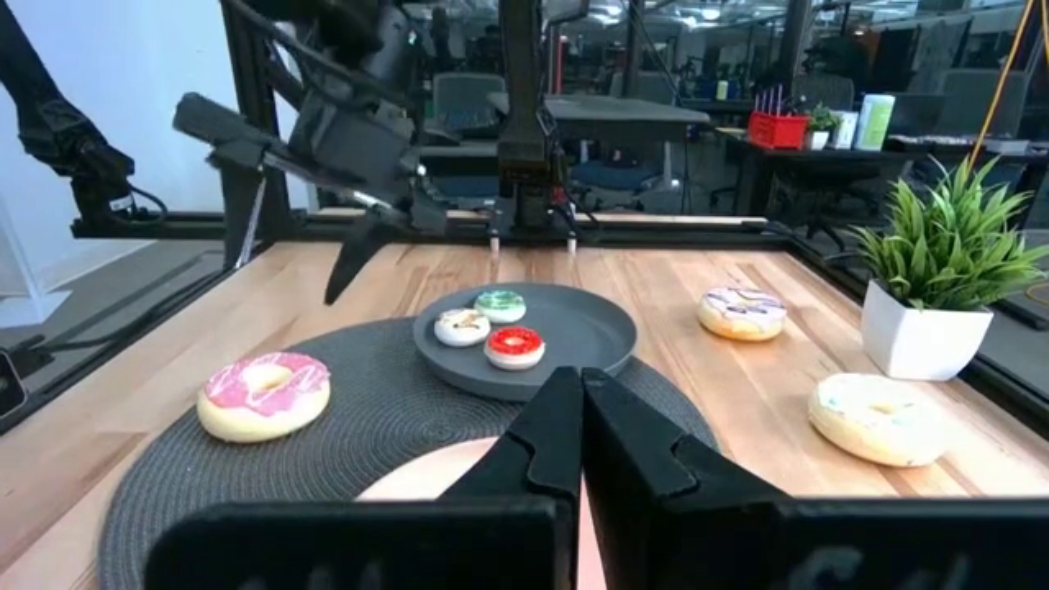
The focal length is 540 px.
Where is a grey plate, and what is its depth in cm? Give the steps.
Pixel: (599, 335)
Endpoints: (413, 342), (636, 342)
Apparent span = 636 - 413 = 223 px
Physical span ≈ 18.9 cm
Depth = focal length * physical span / apparent span = 540 * 18.9 / 223 = 45.8 cm
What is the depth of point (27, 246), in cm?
228.5
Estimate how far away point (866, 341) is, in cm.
47.8
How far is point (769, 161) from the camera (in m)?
2.302
